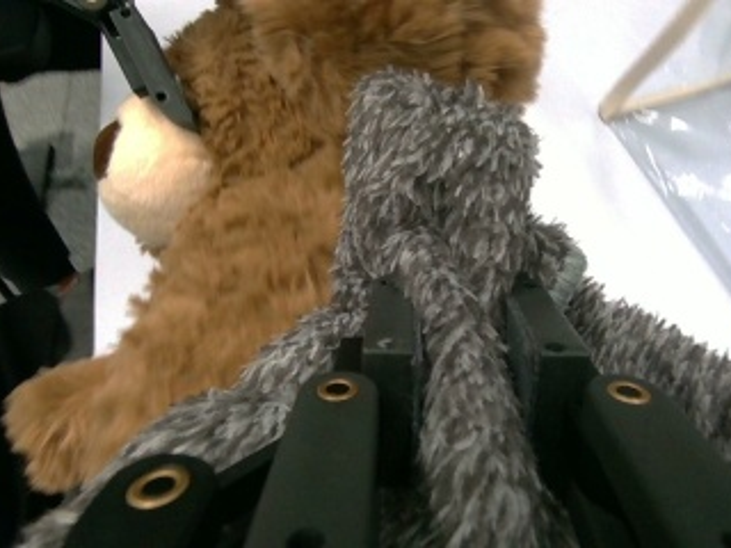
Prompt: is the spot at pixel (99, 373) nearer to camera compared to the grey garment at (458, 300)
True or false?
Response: False.

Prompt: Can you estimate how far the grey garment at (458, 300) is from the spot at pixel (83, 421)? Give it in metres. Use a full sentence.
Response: The distance separating the spot at pixel (83, 421) and the grey garment at (458, 300) is roughly 0.144 m.

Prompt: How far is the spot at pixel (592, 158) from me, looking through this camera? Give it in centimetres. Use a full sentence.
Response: The depth of the spot at pixel (592, 158) is 27.6 cm.

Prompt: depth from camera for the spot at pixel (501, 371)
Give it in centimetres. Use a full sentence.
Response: Measured from the camera, the spot at pixel (501, 371) is 7.8 cm away.

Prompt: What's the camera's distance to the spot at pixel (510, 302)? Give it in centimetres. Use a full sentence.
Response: The spot at pixel (510, 302) is at a depth of 8.7 cm.

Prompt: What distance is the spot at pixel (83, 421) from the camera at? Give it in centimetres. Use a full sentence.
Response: Seen from the camera, the spot at pixel (83, 421) lies at a depth of 16.9 cm.

